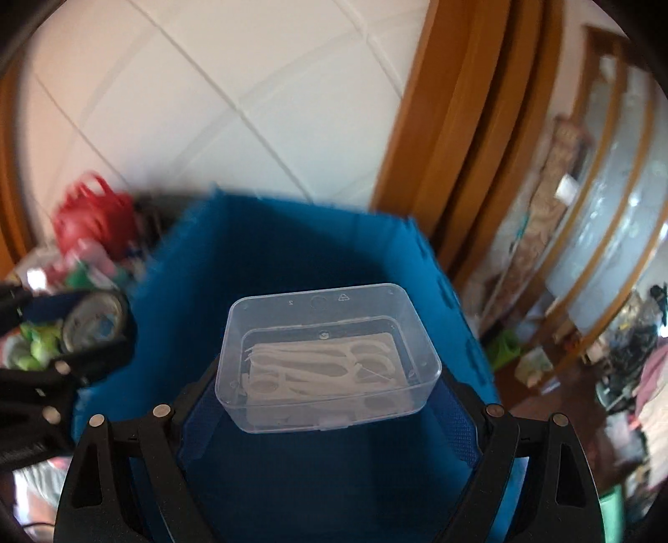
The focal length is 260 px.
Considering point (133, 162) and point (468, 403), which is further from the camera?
point (133, 162)

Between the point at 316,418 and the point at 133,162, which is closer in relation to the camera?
the point at 316,418

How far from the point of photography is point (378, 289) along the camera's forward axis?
112 millimetres

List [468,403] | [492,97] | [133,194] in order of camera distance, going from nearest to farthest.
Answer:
[468,403] < [492,97] < [133,194]

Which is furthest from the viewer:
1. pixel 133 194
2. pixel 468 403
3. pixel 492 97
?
pixel 133 194

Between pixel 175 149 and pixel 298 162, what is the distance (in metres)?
0.383

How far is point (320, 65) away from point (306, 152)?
269 mm

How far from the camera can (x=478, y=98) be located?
47.4cm

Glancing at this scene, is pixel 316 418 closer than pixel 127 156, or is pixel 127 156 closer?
pixel 316 418

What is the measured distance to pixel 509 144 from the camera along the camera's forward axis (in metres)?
0.583

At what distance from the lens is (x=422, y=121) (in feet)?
1.835

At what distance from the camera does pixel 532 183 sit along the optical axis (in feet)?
2.131

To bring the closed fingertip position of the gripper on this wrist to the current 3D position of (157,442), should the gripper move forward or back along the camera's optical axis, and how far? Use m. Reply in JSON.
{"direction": "back", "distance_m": 0.078}

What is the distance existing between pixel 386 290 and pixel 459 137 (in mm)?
695

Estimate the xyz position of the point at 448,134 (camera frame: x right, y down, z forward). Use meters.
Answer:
(0.326, -0.411, 0.563)

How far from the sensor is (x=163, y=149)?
1.864 feet

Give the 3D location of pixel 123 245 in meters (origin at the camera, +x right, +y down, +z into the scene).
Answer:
(-0.527, -0.100, 0.496)

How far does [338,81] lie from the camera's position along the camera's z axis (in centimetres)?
53.4

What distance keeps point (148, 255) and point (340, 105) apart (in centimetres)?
65.8

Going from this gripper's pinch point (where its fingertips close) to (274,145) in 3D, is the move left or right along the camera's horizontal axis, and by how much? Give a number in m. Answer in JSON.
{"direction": "left", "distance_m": 0.158}

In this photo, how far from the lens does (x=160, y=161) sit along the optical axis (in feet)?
1.937

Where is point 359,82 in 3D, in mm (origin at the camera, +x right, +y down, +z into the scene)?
(81, -555, 541)

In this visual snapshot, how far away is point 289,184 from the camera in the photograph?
2.434 feet

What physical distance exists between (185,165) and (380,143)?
59.0cm

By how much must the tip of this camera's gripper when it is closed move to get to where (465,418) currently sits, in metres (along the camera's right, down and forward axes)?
(0.045, 0.009, -0.060)

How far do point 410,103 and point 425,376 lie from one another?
2.264 ft

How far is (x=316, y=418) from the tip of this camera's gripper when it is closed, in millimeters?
44
